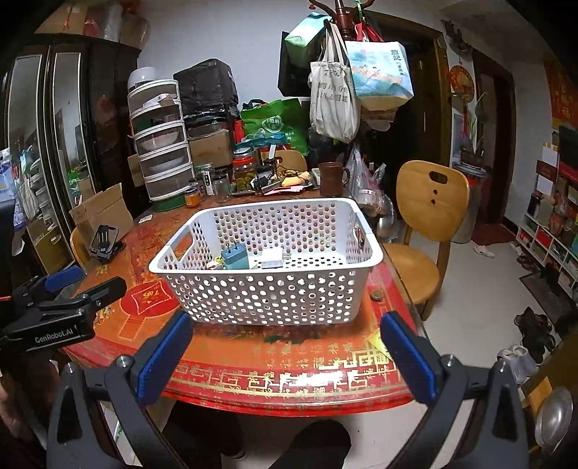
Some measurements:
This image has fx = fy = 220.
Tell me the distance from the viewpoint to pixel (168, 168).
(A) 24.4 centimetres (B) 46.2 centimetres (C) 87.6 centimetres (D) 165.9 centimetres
C
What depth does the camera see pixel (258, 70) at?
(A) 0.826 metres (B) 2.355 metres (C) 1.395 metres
C
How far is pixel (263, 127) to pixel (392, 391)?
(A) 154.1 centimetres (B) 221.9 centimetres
A
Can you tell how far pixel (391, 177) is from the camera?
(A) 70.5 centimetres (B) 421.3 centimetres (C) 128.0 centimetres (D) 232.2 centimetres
C
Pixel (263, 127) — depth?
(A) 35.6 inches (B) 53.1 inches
B
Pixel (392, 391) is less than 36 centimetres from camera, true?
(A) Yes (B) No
A
